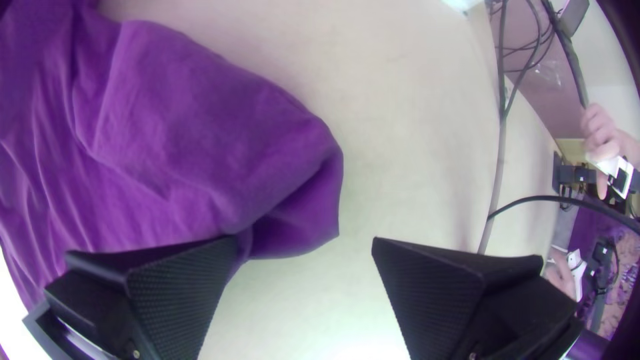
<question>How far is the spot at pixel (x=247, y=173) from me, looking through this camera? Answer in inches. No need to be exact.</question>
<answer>Around 4 in.</answer>
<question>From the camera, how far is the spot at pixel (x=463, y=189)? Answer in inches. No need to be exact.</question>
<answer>Around 7 in.</answer>
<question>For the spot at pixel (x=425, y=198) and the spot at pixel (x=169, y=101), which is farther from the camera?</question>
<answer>The spot at pixel (x=425, y=198).</answer>
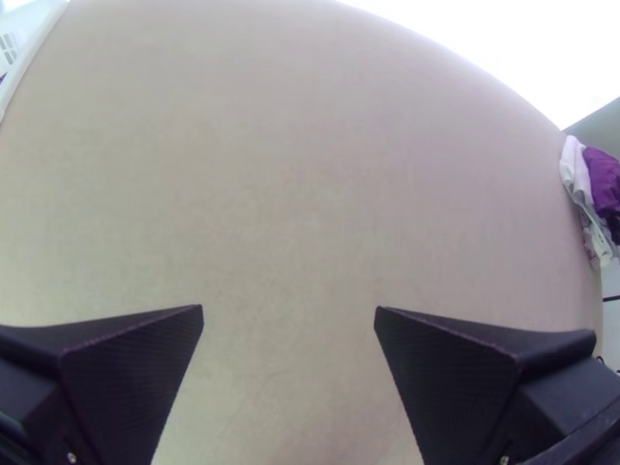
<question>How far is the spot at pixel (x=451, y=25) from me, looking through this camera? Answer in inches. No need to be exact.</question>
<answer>Around 16 in.</answer>
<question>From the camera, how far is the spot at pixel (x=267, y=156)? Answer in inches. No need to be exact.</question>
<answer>Around 10 in.</answer>
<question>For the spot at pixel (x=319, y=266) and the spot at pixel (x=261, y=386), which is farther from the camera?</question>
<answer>The spot at pixel (x=319, y=266).</answer>
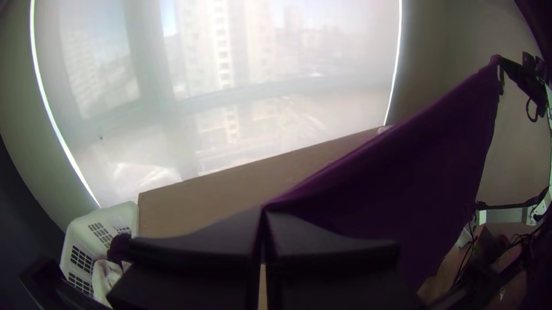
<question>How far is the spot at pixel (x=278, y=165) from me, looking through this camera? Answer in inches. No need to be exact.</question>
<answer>Around 29 in.</answer>
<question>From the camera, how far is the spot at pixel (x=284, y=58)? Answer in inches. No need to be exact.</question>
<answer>Around 30 in.</answer>
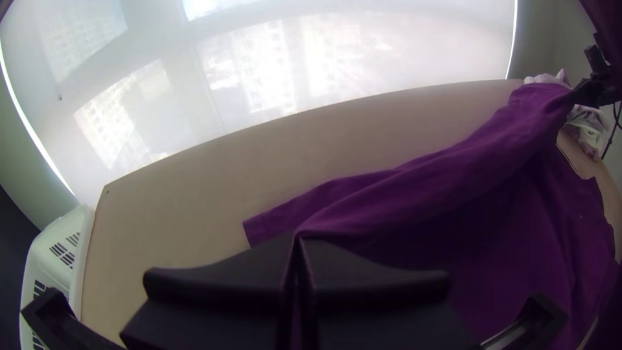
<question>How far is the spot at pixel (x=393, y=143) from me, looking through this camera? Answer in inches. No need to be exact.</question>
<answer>Around 10 in.</answer>
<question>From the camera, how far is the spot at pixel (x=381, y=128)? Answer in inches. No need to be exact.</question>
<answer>Around 11 in.</answer>
